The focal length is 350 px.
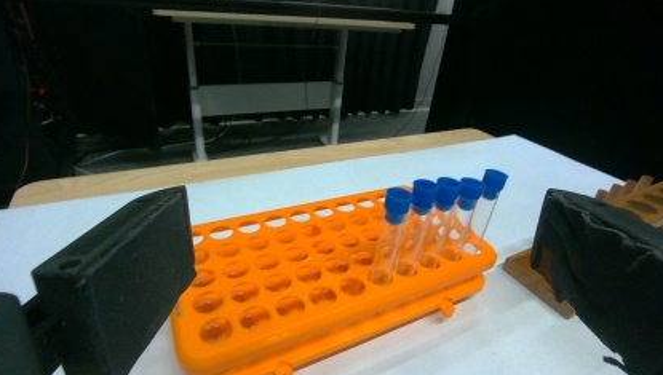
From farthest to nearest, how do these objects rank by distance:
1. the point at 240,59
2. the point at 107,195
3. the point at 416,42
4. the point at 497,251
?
the point at 416,42 > the point at 240,59 > the point at 107,195 > the point at 497,251

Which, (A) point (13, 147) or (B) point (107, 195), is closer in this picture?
(B) point (107, 195)

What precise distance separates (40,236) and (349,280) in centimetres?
29.0

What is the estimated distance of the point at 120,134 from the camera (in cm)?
167.8

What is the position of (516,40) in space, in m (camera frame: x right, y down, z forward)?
(0.646, -0.513, 1.205)

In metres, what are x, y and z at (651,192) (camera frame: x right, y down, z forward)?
(0.296, 0.004, 0.321)

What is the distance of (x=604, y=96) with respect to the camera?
38.48 inches

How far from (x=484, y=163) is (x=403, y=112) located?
2392mm

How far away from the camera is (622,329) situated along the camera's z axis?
68 millimetres

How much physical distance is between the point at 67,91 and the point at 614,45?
2.222m

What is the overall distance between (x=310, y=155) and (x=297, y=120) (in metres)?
1.910

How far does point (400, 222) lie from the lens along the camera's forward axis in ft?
0.728

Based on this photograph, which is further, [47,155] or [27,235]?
[47,155]

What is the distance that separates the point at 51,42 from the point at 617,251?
215.7 cm

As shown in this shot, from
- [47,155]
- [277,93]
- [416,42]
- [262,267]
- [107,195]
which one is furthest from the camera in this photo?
[416,42]

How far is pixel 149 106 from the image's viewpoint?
4.951ft

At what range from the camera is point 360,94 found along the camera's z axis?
8.378 ft

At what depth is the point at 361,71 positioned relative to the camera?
96.93 inches

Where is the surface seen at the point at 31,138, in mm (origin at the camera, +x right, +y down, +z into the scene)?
(-1060, -175, 1206)

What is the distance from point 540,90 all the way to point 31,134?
69.39 inches

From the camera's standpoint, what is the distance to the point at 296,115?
243.2cm

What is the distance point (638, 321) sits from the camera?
6.5 centimetres

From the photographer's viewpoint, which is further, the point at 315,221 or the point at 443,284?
the point at 315,221
